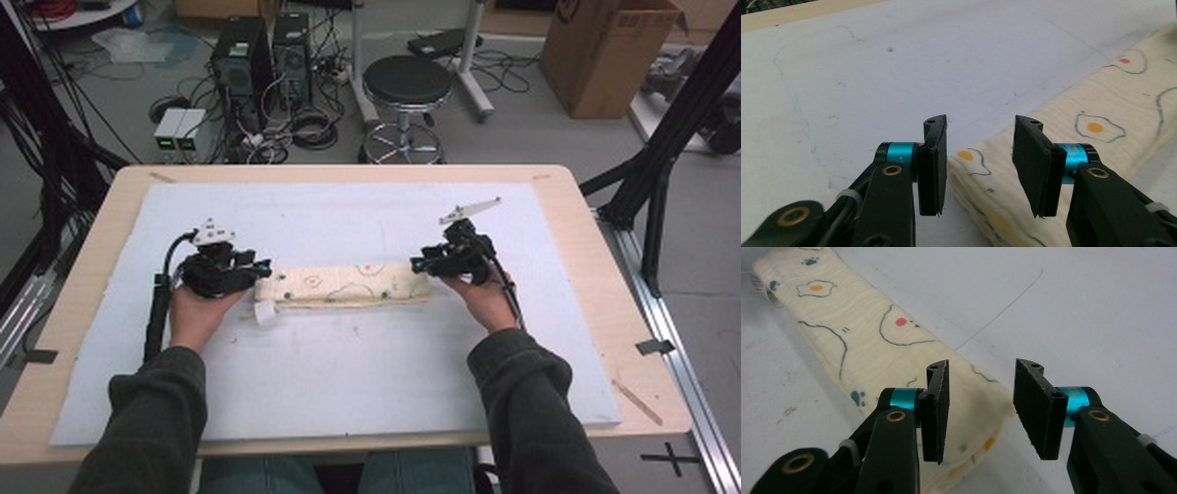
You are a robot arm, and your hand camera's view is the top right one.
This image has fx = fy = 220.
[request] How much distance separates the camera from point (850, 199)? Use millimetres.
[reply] 64
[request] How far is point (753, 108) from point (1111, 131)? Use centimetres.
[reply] 25.2
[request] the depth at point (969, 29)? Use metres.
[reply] 0.255
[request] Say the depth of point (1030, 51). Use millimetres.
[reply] 238
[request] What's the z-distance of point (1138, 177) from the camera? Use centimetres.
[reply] 15.4
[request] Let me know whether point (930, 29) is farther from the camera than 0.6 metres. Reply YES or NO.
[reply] NO
